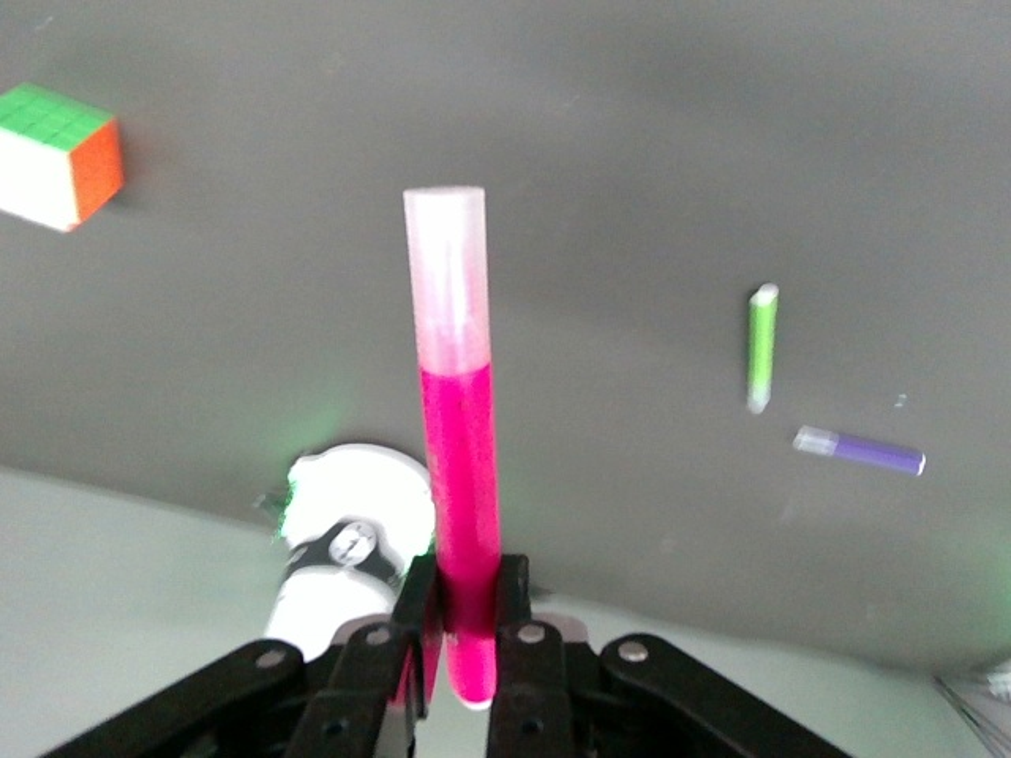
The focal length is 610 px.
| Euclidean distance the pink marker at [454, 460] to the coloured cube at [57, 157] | 423 millimeters |
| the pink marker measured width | 16 millimeters |
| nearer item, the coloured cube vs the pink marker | The pink marker |
